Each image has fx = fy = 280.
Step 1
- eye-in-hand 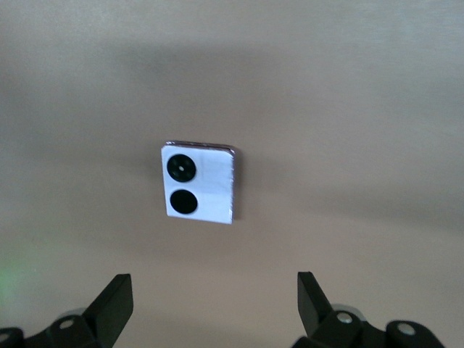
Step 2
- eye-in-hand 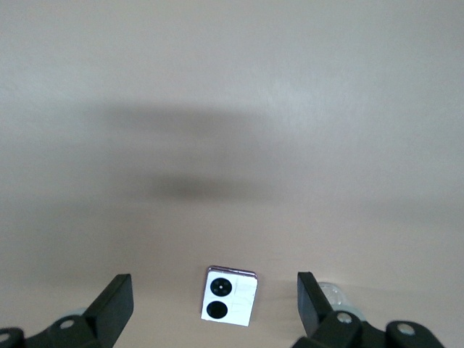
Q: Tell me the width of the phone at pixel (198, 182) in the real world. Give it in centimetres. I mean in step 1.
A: about 7.5 cm
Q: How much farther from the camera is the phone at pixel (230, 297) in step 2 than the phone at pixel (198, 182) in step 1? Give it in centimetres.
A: 12.9 cm
